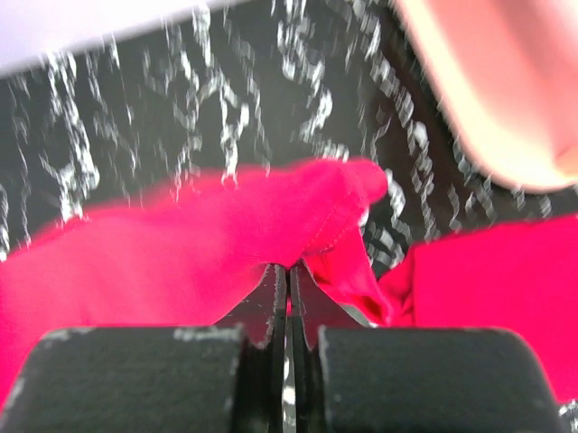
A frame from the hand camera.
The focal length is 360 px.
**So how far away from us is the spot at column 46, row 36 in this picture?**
~19 inches.

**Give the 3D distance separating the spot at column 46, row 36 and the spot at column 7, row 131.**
~6 inches.

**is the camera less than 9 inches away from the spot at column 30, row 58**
No.

